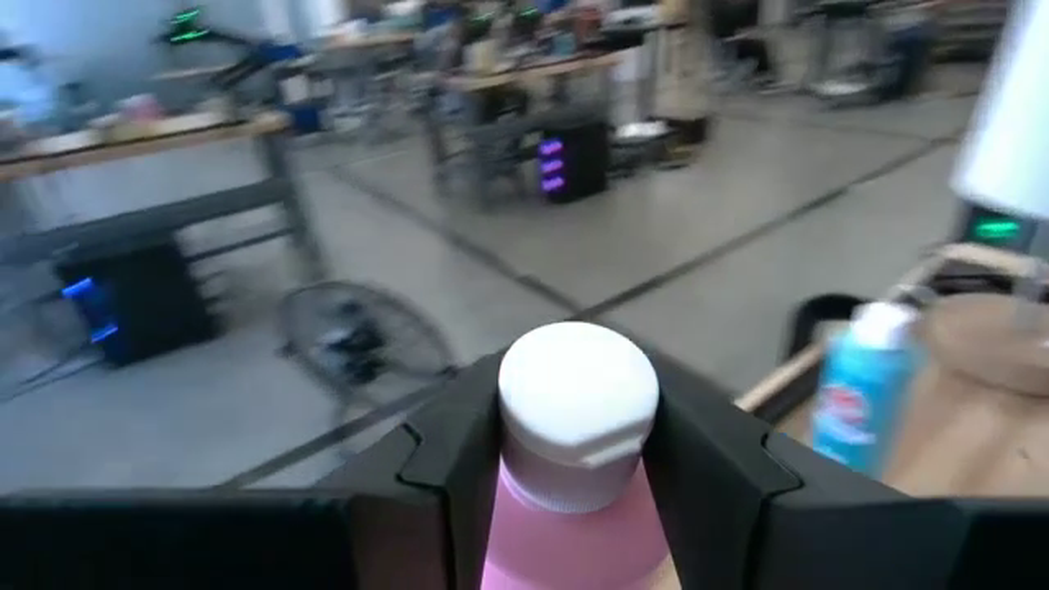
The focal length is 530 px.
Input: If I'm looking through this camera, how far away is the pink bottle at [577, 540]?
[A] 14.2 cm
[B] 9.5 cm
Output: B
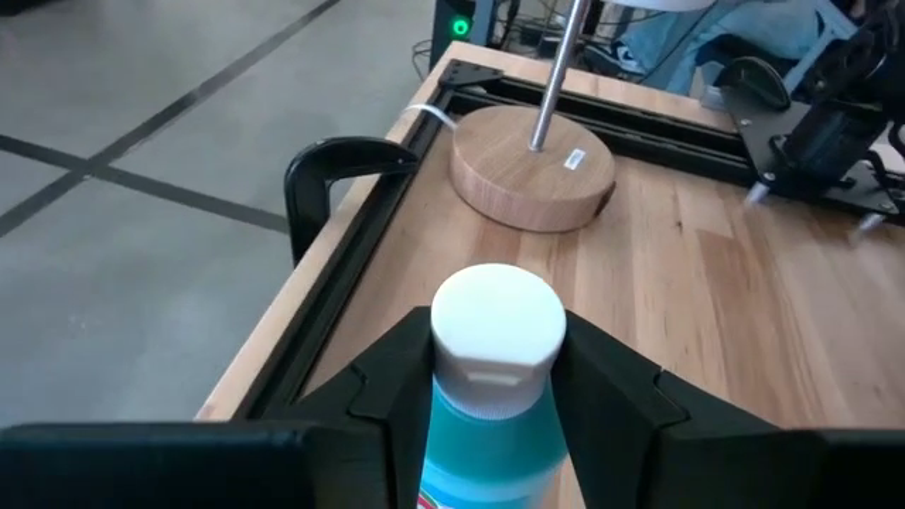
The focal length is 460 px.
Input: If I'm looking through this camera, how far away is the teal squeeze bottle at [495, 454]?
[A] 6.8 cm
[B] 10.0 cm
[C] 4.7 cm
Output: B
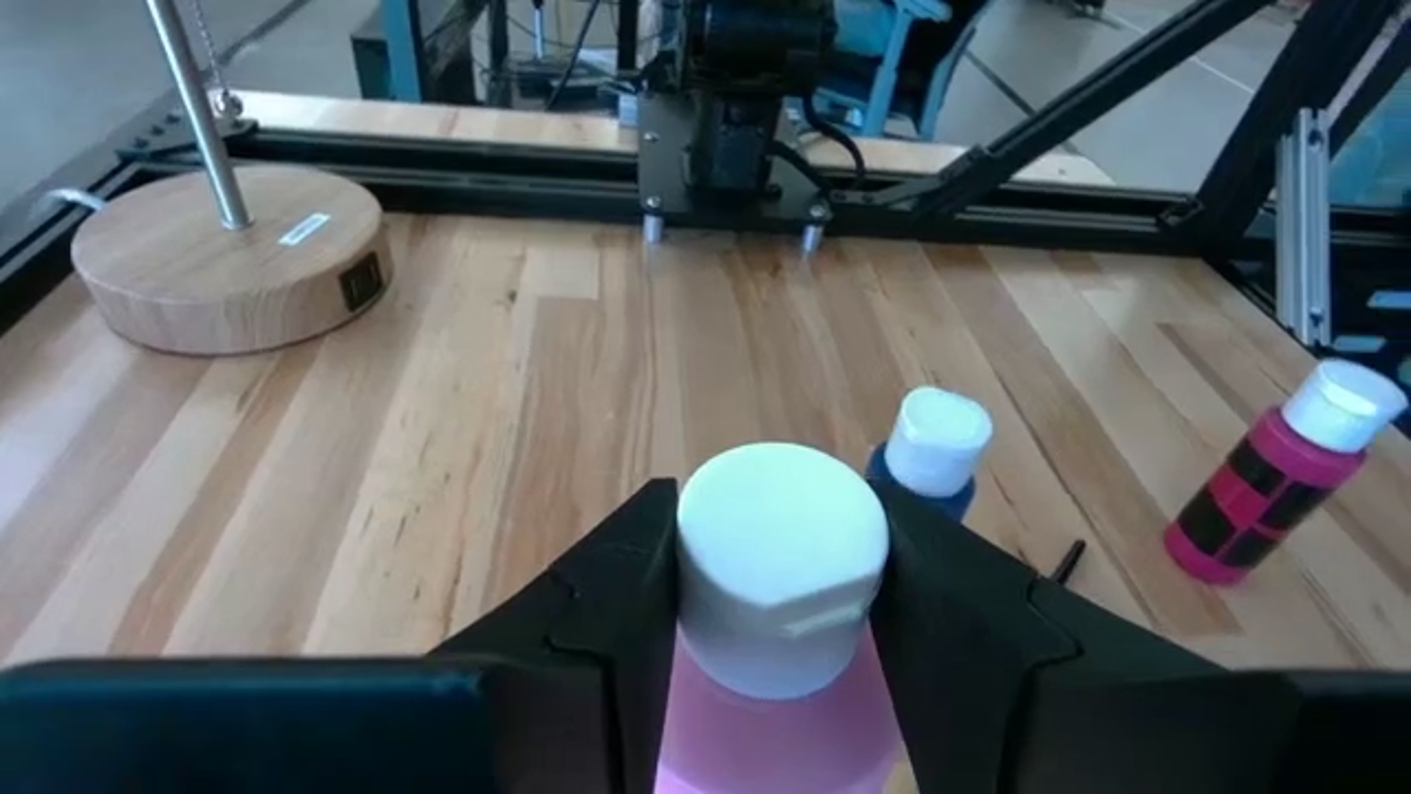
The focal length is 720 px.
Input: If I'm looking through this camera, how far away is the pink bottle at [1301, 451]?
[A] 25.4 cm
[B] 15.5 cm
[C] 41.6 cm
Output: A
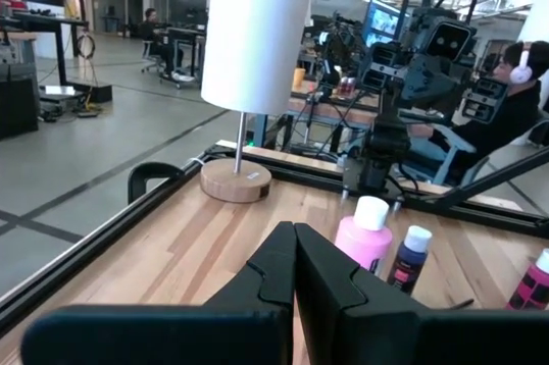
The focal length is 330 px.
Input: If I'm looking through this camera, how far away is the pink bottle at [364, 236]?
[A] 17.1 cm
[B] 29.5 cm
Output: B
